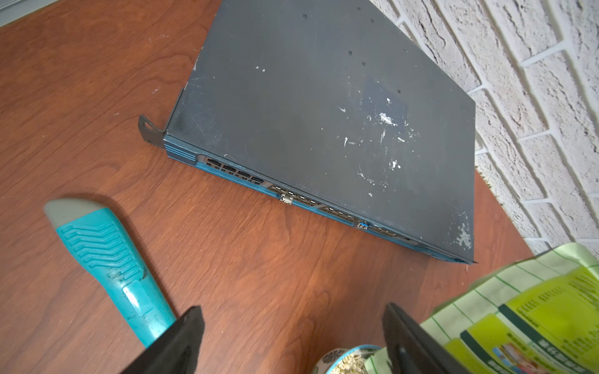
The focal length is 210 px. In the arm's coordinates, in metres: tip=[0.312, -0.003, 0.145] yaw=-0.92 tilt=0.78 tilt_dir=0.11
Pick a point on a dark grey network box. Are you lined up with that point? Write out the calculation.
Dark grey network box: pixel (317, 111)
Going straight down, the gripper lands at: (234, 268)
Gap right in the image: about 0.071 m
Gap up in the image: about 0.156 m
Image right, in the arm's axes = (cos(yaw), sin(yaw)) = (cos(-0.92), sin(-0.92)) = (0.606, -0.796)
Image up, in the arm's axes = (-sin(yaw), cos(yaw)) = (0.796, 0.606)
Move = gap right * image right + gap up * image up = 0.071 * (0.606, -0.796) + 0.156 * (0.796, 0.606) = (0.167, 0.038) m
Target = tip + move = (0.312, -0.003) + (0.167, 0.038) = (0.479, 0.035) m
Distance to move = sqrt(0.167^2 + 0.038^2) = 0.171 m
Lined up (within 0.02 m)? 0.171 >= 0.02, so no
